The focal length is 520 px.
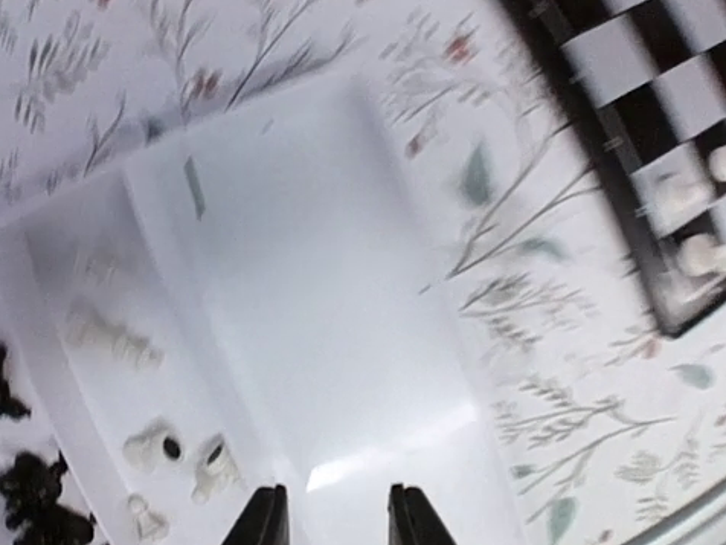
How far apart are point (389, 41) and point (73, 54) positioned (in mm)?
154

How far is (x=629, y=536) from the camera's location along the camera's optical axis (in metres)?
0.235

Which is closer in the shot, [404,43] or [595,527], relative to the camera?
[404,43]

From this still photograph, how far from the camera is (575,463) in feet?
0.756

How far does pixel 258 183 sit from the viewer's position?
0.709 feet

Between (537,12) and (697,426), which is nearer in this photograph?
(537,12)

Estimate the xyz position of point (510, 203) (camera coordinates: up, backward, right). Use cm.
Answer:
(2.9, -21.8, 6.4)

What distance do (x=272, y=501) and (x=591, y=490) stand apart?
20.9cm

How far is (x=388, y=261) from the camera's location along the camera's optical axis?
21.9 centimetres

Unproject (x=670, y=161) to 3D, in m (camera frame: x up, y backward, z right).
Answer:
(0.047, -0.199, 0.136)

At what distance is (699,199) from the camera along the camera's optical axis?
7.91 inches

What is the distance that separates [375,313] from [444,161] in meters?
0.071

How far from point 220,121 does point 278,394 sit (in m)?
0.123

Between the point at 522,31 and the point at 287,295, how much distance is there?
151mm

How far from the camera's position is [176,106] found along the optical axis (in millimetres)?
215

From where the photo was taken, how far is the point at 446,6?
0.209 metres

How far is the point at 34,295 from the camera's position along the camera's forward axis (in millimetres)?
220

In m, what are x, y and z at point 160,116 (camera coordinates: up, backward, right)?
(0.070, -0.215, -0.091)

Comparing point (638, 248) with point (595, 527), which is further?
point (595, 527)

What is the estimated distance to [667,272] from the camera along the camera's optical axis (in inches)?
8.07

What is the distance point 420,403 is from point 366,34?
0.539 feet
